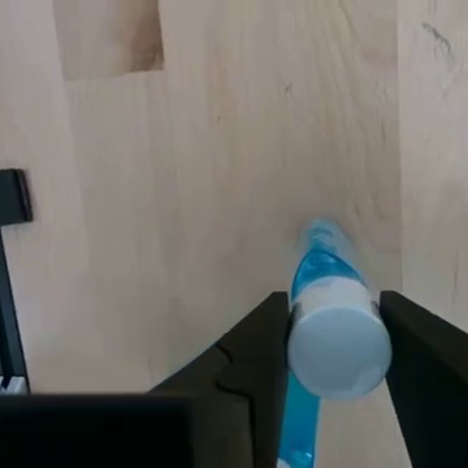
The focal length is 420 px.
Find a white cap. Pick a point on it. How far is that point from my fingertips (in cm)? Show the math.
Where the fingertips would meet: pixel (332, 306), depth ~ 10.9 cm
White cap: pixel (339, 342), depth ~ 8.7 cm
Ahead = object depth - fingertip depth = 8.7 - 10.9 = -2.2 cm
Right of the fingertips ~ -0.1 cm
Down from the fingertips ~ 0.4 cm
Distance = sqrt(ahead**2 + right**2 + down**2) = sqrt((-2.2)**2 + (-0.1)**2 + 0.4**2) = 2.2 cm
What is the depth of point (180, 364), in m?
0.201
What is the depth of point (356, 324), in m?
0.086
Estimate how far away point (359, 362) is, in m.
0.087
